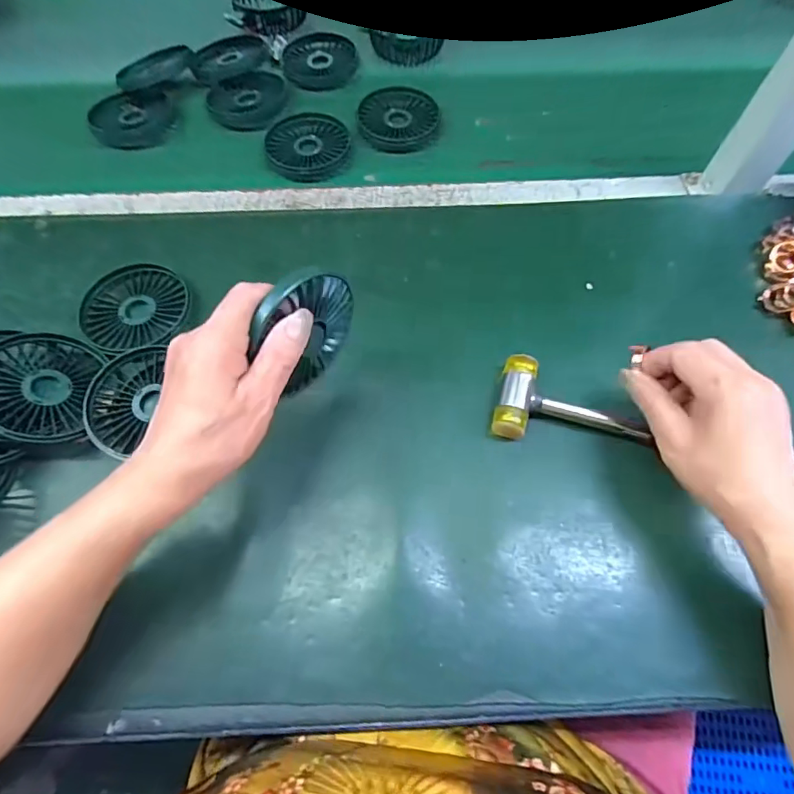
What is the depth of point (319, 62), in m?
0.555
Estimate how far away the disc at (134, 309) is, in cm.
41.4
